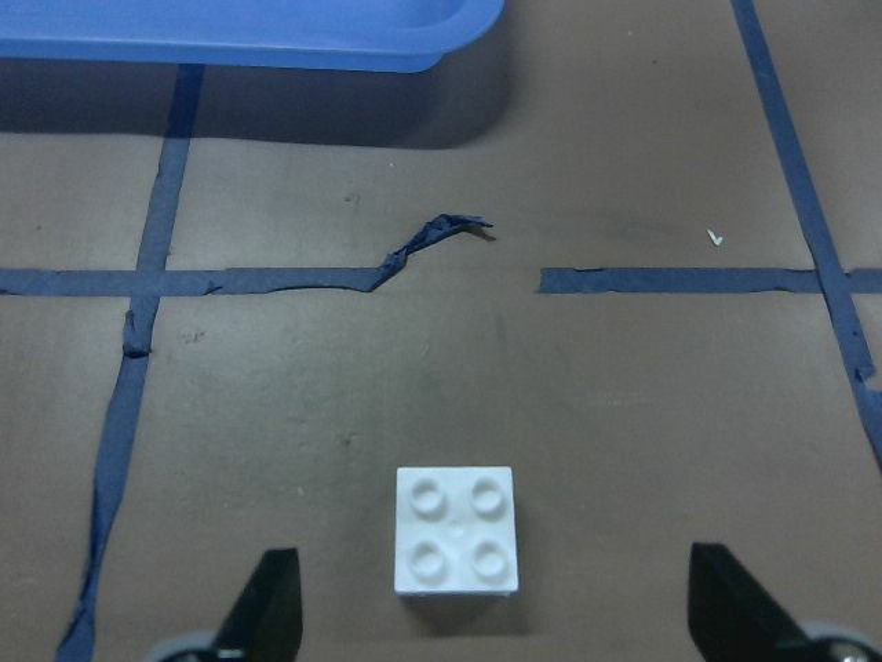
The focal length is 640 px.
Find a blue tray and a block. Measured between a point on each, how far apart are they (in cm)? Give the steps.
Blue tray: at (375, 35), depth ~ 22.9 cm
Block: at (455, 510), depth ~ 17.2 cm
Difference across the image ~ 15.7 cm
Depth difference = 22.9 - 17.2 = 5.7 cm
Straight-line distance = sqrt(difference across the image**2 + depth difference**2) = sqrt(15.7**2 + 5.7**2) = 16.7 cm
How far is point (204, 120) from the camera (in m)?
0.251
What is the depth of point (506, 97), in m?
0.261
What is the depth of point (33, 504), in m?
0.189
